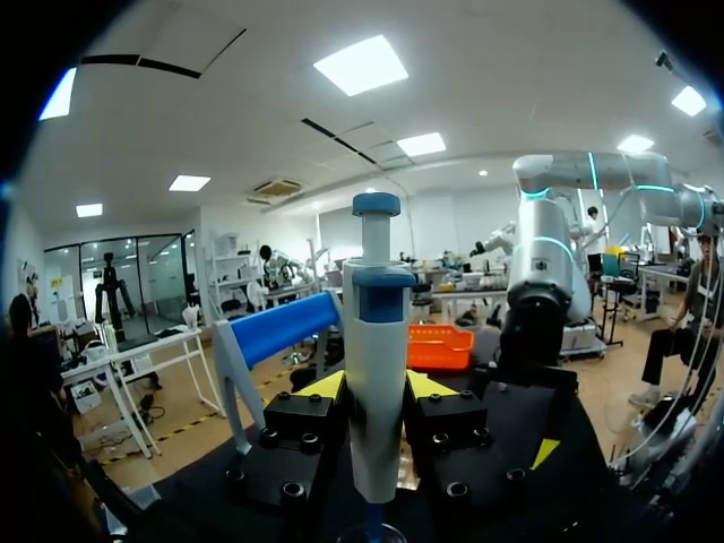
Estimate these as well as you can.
### How much more depth does point [205, 242] have than the pipette at [373, 361]? Roughly is fine. Reply in plain English.
The gap is 377 cm.

### What is the depth value of point [488, 396]? Roughly is fine. Reply in plain English.
About 46 cm from the camera.

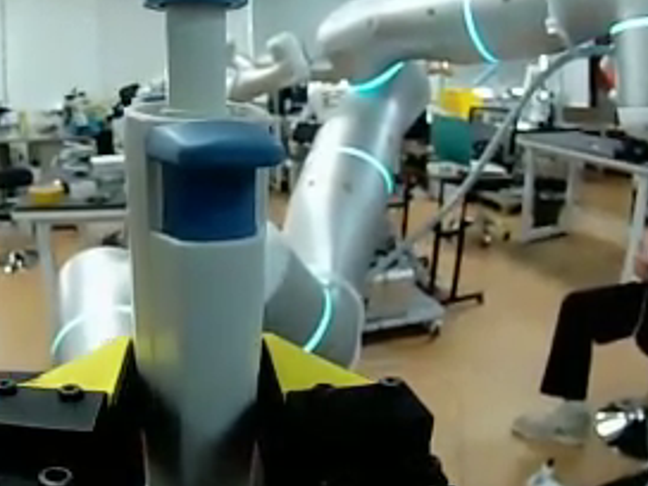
### How much more depth does point [298, 136] have than point [3, 282]? Roughly is fine. Reply in plain English.
The gap is 128 cm.

### What is the depth value of point [544, 289]? Roughly is fine. Reply in plain English.
About 283 cm from the camera.

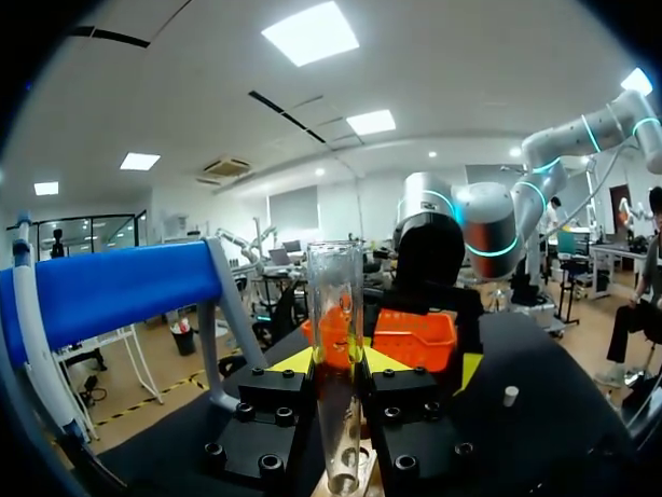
### How much more depth does point [391, 189] have than point [371, 104]? Roughly is fine. Reply in plain English.
The gap is 262 cm.

### What is the depth value of point [480, 433]? Roughly is fine. Reply in plain English.
About 17 cm from the camera.

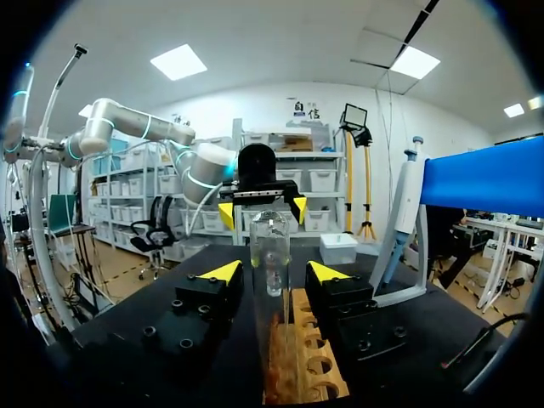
### How much more depth does point [339, 225] have than point [347, 189]? Roughly is fine. Reply in plain English.
The gap is 37 cm.

### What is the depth value of point [327, 231]? Roughly is fine. Reply in plain English.
About 184 cm from the camera.

